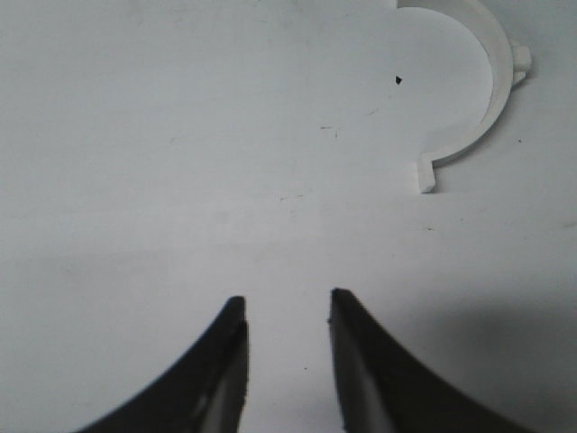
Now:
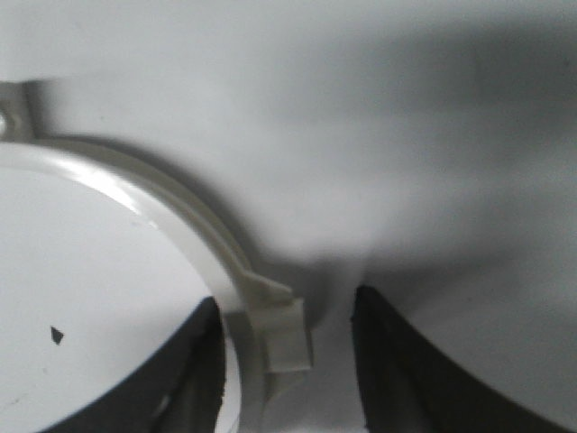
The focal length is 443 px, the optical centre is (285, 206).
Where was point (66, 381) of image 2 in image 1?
[399, 101]
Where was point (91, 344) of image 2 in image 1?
[414, 83]
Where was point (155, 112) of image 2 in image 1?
out of view
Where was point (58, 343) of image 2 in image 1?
[398, 83]
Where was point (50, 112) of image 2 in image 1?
out of view
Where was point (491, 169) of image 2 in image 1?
out of view
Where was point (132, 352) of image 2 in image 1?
[433, 86]
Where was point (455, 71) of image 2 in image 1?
out of view
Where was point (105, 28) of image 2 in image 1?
out of view
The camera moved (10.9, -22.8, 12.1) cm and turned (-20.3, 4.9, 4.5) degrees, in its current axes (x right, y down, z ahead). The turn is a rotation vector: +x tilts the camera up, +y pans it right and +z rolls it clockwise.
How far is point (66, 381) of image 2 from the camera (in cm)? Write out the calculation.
In image 1: (399, 101)
Lens distortion: small
Without the rotation = (399, 101) rotated by (20.3, -4.9, -4.5) degrees = (358, -94)
Shift in y = -94 - 381 = -475 px
Pixels from centre = -94 - 206 = -300 px
Depth = (focal length * move down - pixels from centre * move ahead) / shift = (443 * (-22.8) - (-300) * 12.1) / (-475) = (-10100.4 - (-3630)) / (-475) = -6470.4 / (-475) = 13.6 cm
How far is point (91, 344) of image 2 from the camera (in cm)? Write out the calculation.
In image 1: (414, 83)
Lens distortion: small
Without the rotation = (414, 83) rotated by (20.3, -4.9, -4.5) degrees = (375, -119)
Shift in y = -119 - 344 = -463 px
Pixels from centre = -119 - 206 = -325 px
Depth = (focal length * move down - pixels from centre * move ahead) / shift = (443 * (-22.8) - (-325) * 12.1) / (-463) = (-10100.4 - (-3932.5)) / (-463) = -6167.9 / (-463) = 13.3 cm
